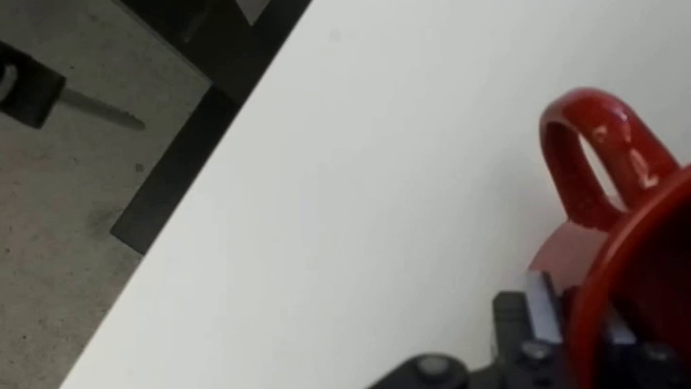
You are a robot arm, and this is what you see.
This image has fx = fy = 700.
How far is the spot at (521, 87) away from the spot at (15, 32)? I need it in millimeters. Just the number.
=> 1123
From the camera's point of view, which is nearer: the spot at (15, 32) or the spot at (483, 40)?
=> spot at (483, 40)
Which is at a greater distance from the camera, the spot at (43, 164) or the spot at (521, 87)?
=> spot at (43, 164)
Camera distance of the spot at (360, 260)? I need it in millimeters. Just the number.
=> 226
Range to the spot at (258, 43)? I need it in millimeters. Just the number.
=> 909
